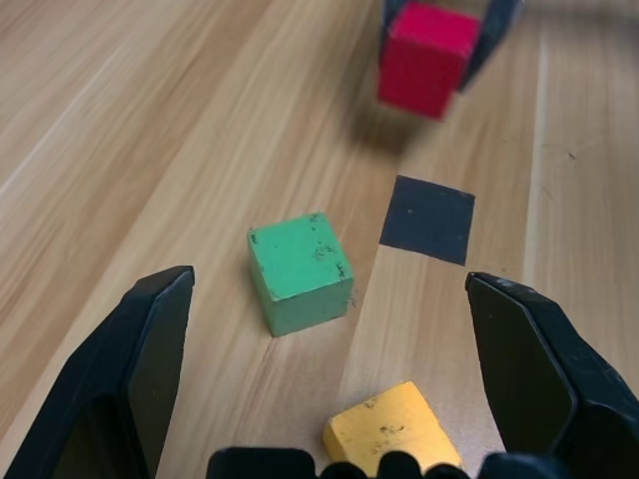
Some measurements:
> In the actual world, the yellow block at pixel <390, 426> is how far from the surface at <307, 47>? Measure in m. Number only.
0.291
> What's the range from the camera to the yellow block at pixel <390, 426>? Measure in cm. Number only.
18.0
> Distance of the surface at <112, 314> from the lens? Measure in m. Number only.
0.091
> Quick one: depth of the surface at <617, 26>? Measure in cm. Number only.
40.9
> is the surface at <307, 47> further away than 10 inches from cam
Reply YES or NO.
YES
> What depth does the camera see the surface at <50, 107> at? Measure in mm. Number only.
324
